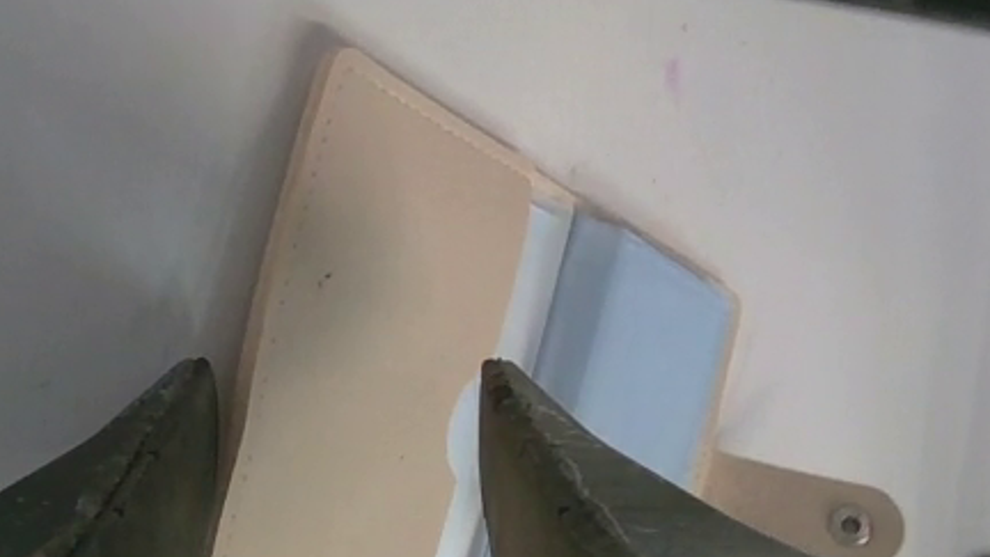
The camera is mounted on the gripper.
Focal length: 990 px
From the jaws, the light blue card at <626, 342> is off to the right as seen in the photo.
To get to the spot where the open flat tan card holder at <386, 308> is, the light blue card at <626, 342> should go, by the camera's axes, 0.060 meters to the left, 0.011 meters up and 0.057 meters back.
